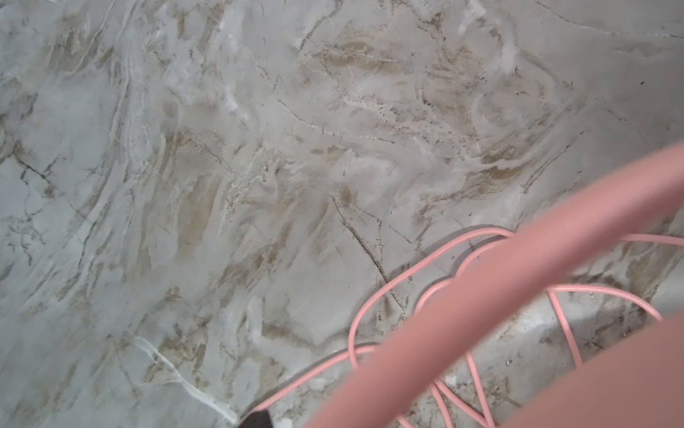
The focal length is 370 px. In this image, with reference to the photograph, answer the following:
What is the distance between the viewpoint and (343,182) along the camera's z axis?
27.0 cm

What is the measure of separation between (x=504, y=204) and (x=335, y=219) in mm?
117

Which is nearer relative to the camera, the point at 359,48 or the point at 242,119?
the point at 359,48

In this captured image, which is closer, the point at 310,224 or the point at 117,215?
the point at 310,224

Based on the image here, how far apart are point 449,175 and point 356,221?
7.1cm

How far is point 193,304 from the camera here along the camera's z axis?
292mm

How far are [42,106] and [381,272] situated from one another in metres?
0.351

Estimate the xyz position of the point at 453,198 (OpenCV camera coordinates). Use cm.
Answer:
(7.6, -0.9, 24.0)

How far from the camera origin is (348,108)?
281mm

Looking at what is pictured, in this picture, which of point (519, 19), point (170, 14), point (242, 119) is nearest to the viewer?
point (519, 19)

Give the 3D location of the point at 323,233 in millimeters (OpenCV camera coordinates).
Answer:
(-11, 14, 268)

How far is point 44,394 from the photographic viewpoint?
1.058 feet

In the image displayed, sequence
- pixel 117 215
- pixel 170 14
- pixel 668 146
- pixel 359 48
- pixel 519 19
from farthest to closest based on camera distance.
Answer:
pixel 170 14, pixel 117 215, pixel 359 48, pixel 519 19, pixel 668 146

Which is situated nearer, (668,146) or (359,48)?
(668,146)

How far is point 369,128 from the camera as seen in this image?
0.271m

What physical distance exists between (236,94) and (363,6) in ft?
0.395

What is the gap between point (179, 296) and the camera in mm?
298

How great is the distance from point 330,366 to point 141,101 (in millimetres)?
265

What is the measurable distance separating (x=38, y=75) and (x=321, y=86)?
0.285 meters

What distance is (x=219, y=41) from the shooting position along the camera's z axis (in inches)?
13.18

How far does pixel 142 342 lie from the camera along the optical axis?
301 millimetres

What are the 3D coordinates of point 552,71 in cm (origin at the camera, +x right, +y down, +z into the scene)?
(14.4, -9.1, 23.3)

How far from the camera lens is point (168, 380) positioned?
11.31 inches
